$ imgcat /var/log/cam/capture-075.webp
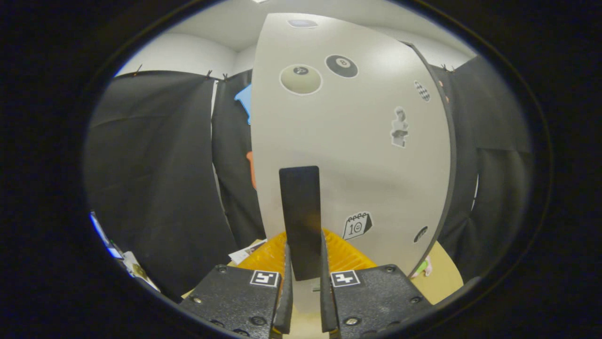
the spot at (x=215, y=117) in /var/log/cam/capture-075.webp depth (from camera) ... 82.9cm.
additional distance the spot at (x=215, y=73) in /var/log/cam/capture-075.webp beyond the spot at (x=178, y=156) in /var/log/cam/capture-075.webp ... 19.2cm.
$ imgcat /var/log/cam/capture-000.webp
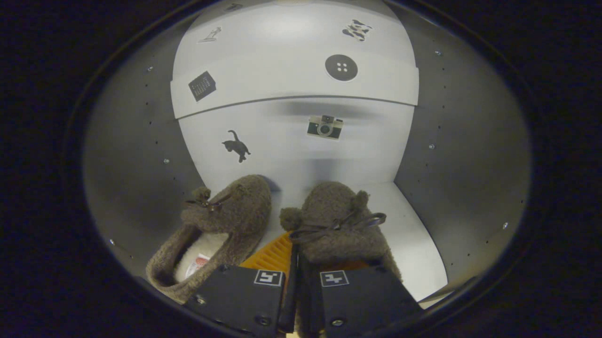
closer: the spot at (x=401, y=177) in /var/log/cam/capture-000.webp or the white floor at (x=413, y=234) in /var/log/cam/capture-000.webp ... The white floor at (x=413, y=234) in /var/log/cam/capture-000.webp.
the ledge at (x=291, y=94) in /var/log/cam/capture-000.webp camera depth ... 15.9cm.
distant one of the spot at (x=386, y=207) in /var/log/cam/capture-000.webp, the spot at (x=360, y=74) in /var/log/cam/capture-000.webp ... The spot at (x=386, y=207) in /var/log/cam/capture-000.webp.
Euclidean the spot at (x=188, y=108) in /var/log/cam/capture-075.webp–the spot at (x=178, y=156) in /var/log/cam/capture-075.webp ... 37.6cm.
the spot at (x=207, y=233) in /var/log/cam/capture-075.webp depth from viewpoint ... 73.3cm.
